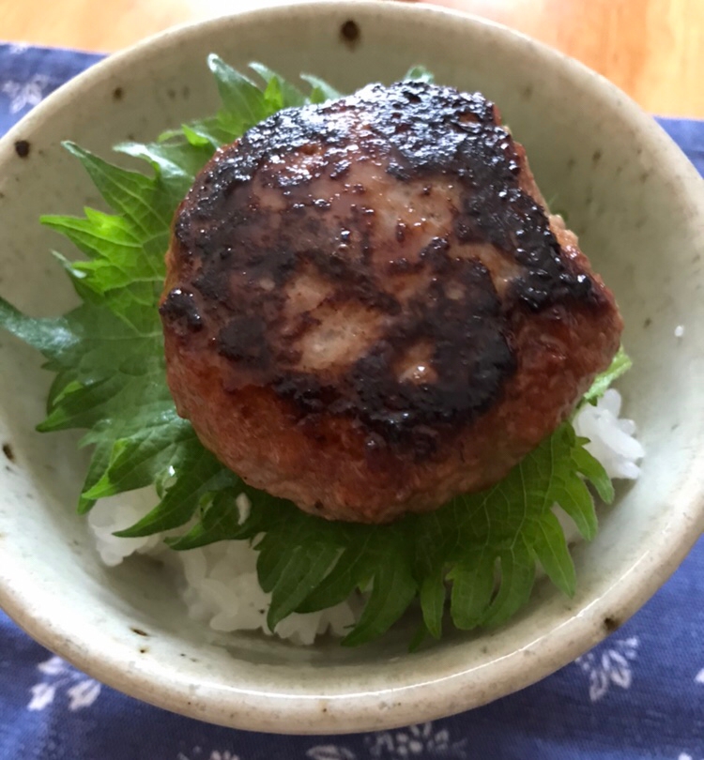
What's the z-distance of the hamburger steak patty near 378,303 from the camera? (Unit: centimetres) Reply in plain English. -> Along the camera's viewing axis, the hamburger steak patty near 378,303 is 20.4 cm out.
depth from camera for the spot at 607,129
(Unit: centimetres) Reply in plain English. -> The spot at 607,129 appears at a camera distance of 24.9 cm.
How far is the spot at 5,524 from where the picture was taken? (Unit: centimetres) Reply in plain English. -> The spot at 5,524 has a depth from the camera of 21.7 cm.
